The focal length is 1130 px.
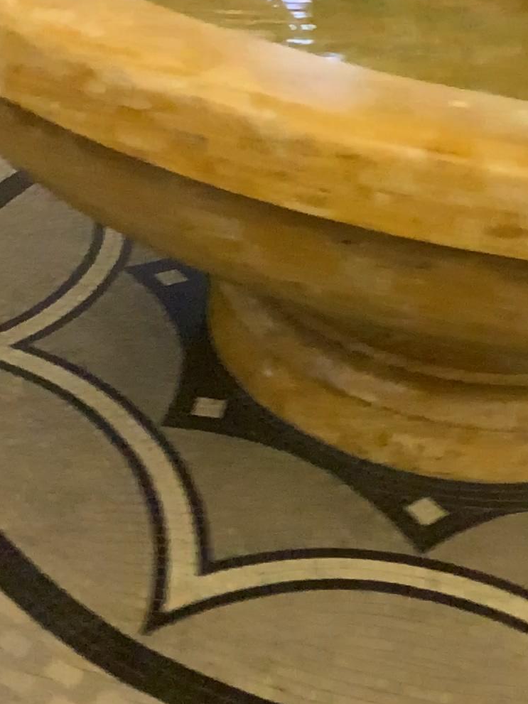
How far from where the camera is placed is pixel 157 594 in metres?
1.52

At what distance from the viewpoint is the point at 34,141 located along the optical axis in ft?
3.88

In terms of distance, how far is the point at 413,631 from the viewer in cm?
150

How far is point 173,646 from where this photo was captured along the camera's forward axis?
1449mm

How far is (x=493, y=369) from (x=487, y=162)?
731 millimetres

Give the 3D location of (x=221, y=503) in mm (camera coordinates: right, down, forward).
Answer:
(-63, 224, 1675)

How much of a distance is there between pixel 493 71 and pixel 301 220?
0.62 m

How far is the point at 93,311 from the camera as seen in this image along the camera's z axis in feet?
6.69

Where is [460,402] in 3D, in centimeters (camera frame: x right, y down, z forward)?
(30, 8, 171)

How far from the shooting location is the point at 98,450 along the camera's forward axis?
174 cm

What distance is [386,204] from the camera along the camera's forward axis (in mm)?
921

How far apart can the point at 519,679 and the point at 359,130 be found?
0.85 m

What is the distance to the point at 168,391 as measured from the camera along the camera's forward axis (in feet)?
6.12

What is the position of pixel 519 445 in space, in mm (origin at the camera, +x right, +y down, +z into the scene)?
(397, 144, 1734)

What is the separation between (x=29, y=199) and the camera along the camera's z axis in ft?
7.73
